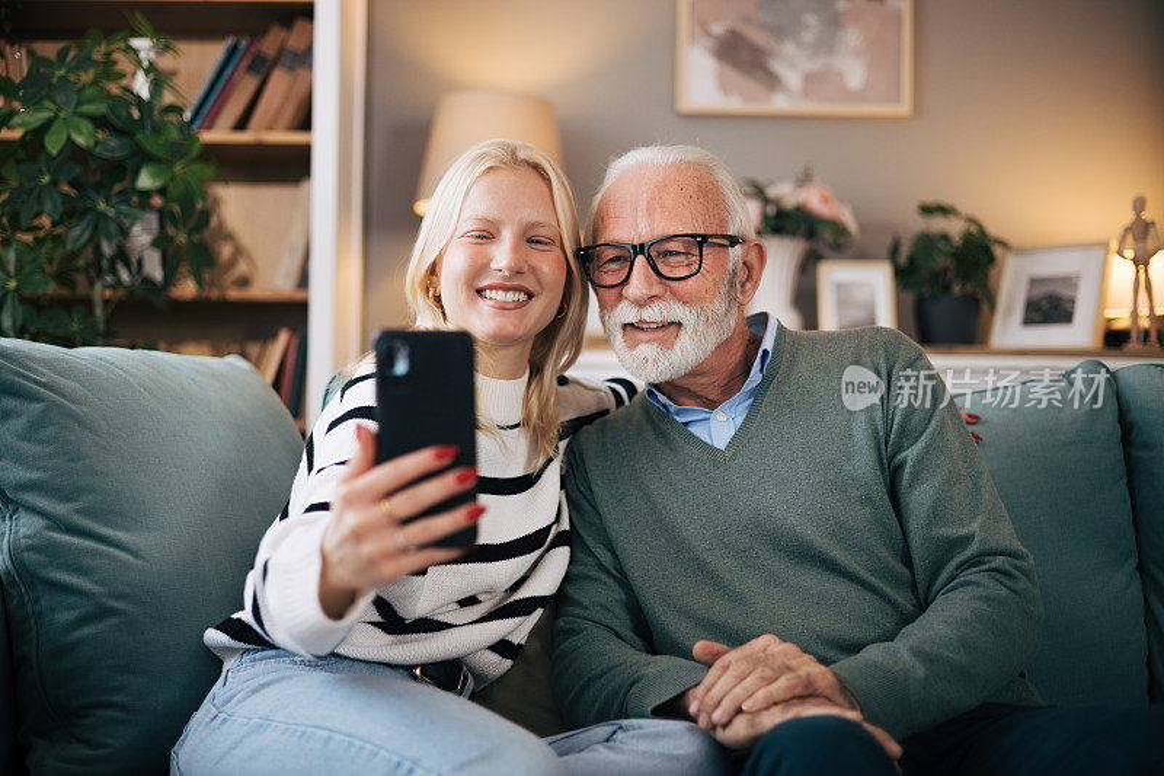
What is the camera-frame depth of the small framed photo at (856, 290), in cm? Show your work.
Edges: (816, 293), (896, 294)
True span across the line of sight ≈ 23.7 cm
Apparent span = √((896 - 816)² + (294 - 293)²) = 80 px
Focal length ≈ 900 px
Distance from the camera = focal length · true span / apparent span = 900 · 23.7 / 80 = 266.6 cm
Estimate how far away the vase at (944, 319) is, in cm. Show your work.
Edges: (914, 319), (980, 319)
True span across the line of sight ≈ 19.0 cm
Apparent span = 980 - 914 = 66 px
Distance from the camera = focal length · true span / apparent span = 900 · 19.0 / 66 = 259.1 cm
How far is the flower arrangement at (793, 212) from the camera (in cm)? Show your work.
Edges: (751, 213), (854, 213)
True span across the line of sight ≈ 29.3 cm
Apparent span = 854 - 751 = 103 px
Distance from the camera = focal length · true span / apparent span = 900 · 29.3 / 103 = 256.0 cm
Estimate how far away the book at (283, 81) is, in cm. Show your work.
Edges: (309, 21), (260, 130)
True span across the line of sight ≈ 35.6 cm
Apparent span = √((309 - 260)² + (130 - 21)²) = 120 px
Distance from the camera = focal length · true span / apparent span = 900 · 35.6 / 120 = 267.0 cm
